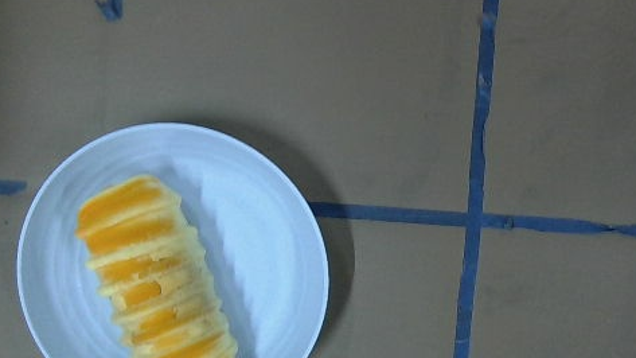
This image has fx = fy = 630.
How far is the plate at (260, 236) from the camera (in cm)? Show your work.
Real size ≈ 19.9 cm
Opposite edges: (18, 274), (327, 274)
Size in pixels = 327 - 18 = 309 px
Depth = focal length × real size / size in pixels = 630 × 19.9 / 309 = 40.6 cm
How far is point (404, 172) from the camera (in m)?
0.416
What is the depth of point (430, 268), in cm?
42.4
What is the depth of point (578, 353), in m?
0.429
